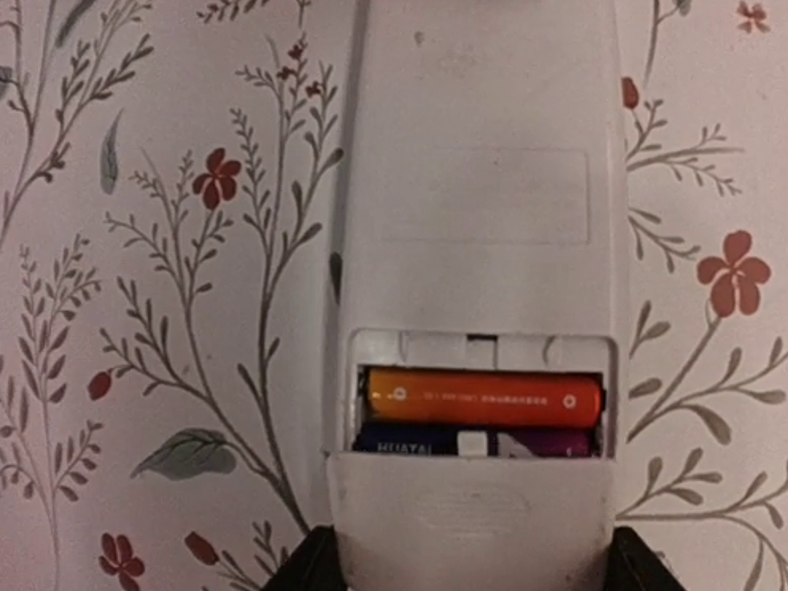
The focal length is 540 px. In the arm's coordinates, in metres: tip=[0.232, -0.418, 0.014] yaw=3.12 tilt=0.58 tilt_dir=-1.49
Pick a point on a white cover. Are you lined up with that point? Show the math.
White cover: pixel (472, 534)
Spot straight below the gripper: (473, 557)
Gap right in the image ~ 0.001 m
Gap up in the image ~ 0.008 m
Image right, in the arm's axes = (cos(yaw), sin(yaw)) = (cos(3.12), sin(3.12)) = (-1.000, 0.022)
Image up, in the arm's axes = (-sin(yaw), cos(yaw)) = (-0.022, -1.000)
Move = gap right * image right + gap up * image up = 0.001 * (-1.000, 0.022) + 0.008 * (-0.022, -1.000) = (-0.001, -0.008) m
Goal = tip + move = (0.232, -0.418) + (-0.001, -0.008) = (0.231, -0.426) m
Distance to move = sqrt((-0.001)**2 + (-0.008)**2) = 0.008 m
Lined up (within 0.02 m)? 0.008 < 0.02, so yes
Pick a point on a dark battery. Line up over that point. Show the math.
Dark battery: pixel (443, 443)
Spot straight below the gripper: (473, 557)
Gap right in the image ~ -0.004 m
Gap up in the image ~ 0.023 m
Image right, in the arm's axes = (cos(yaw), sin(yaw)) = (cos(3.12), sin(3.12)) = (-1.000, 0.022)
Image up, in the arm's axes = (-sin(yaw), cos(yaw)) = (-0.022, -1.000)
Move = gap right * image right + gap up * image up = -0.004 * (-1.000, 0.022) + 0.023 * (-0.022, -1.000) = (0.003, -0.023) m
Goal = tip + move = (0.232, -0.418) + (0.003, -0.023) = (0.235, -0.441) m
Distance to move = sqrt(0.003**2 + (-0.023)**2) = 0.023 m
Already lined up (within 0.02 m)? 0.023 >= 0.02, so no
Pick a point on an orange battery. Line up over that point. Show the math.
Orange battery: pixel (483, 395)
Spot straight below the gripper: (473, 557)
Gap right in the image ~ 0.002 m
Gap up in the image ~ 0.032 m
Image right, in the arm's axes = (cos(yaw), sin(yaw)) = (cos(3.12), sin(3.12)) = (-1.000, 0.022)
Image up, in the arm's axes = (-sin(yaw), cos(yaw)) = (-0.022, -1.000)
Move = gap right * image right + gap up * image up = 0.002 * (-1.000, 0.022) + 0.032 * (-0.022, -1.000) = (-0.003, -0.032) m
Goal = tip + move = (0.232, -0.418) + (-0.003, -0.032) = (0.229, -0.450) m
Distance to move = sqrt((-0.003)**2 + (-0.032)**2) = 0.032 m
Already lined up (within 0.02 m)? 0.032 >= 0.02, so no
